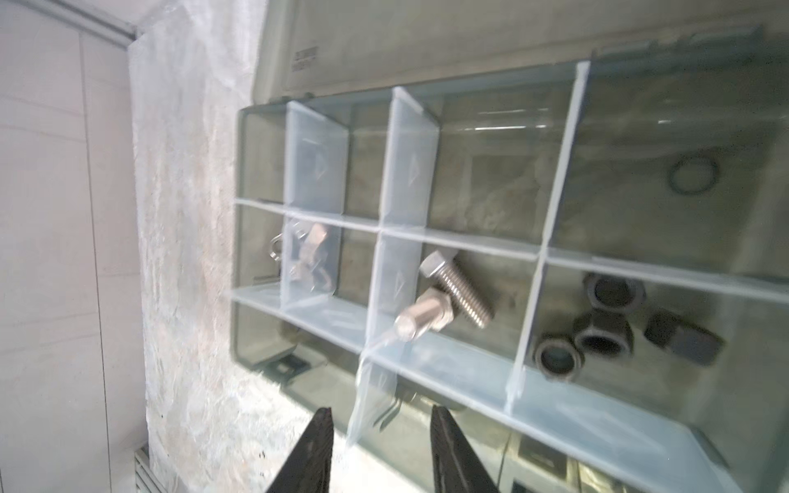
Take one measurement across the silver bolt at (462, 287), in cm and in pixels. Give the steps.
True span ≈ 5.2 cm
Opposite edges: (428, 255), (493, 317)
Span in pixels = sqrt((493 - 428)^2 + (317 - 255)^2) = 90 px
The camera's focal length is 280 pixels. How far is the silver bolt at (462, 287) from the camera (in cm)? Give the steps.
Depth = focal length * true span / span in pixels = 280 * 5.2 / 90 = 16.2 cm
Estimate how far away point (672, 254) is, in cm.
12.5
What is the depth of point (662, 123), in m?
0.12
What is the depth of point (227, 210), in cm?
32.7
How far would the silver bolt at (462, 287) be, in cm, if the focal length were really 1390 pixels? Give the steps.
Depth = focal length * true span / span in pixels = 1390 * 5.2 / 90 = 80.3 cm
